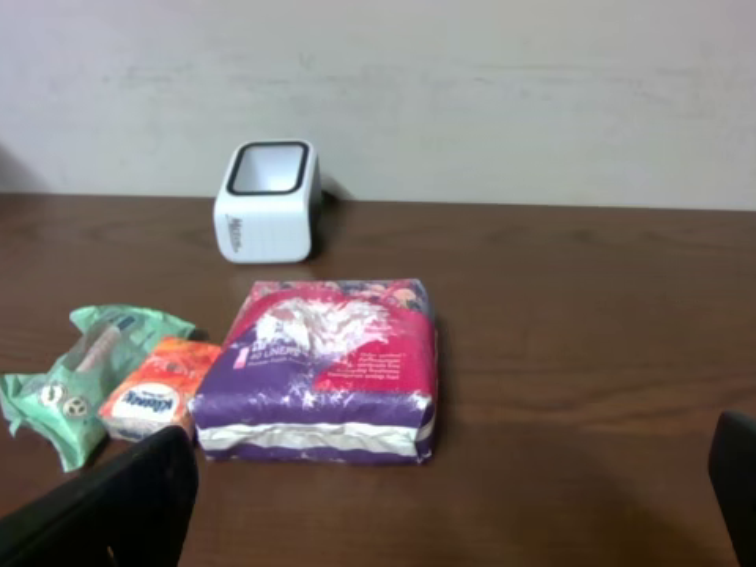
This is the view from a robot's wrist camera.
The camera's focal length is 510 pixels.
[request] Are my finger tips less than 20 cm off from the teal packet at column 49, row 402?
(A) No
(B) Yes
[reply] (A)
